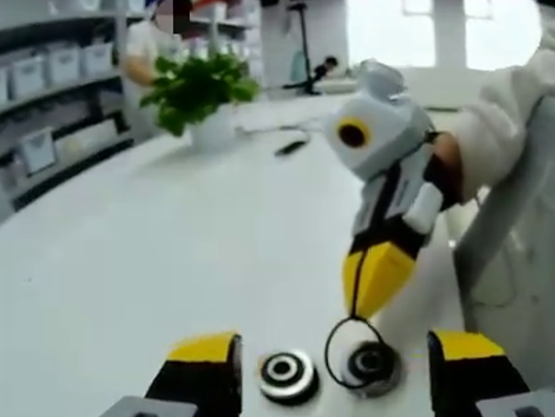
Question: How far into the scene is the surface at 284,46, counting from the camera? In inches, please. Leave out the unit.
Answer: 164.4

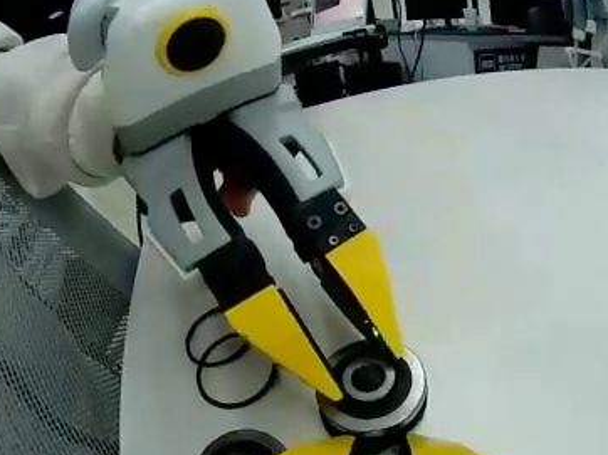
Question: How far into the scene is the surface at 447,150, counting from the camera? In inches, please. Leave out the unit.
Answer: 12.5

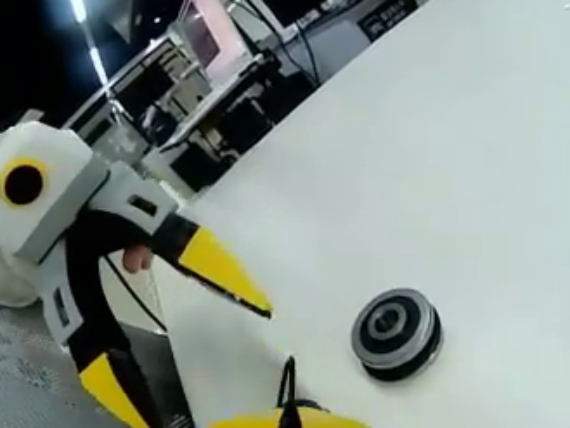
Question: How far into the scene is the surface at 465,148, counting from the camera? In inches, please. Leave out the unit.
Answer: 9.8

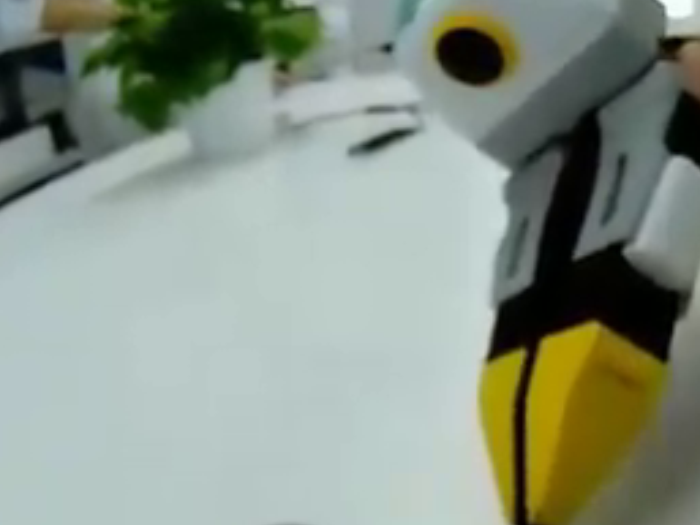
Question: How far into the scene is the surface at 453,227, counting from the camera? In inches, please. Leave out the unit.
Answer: 15.3

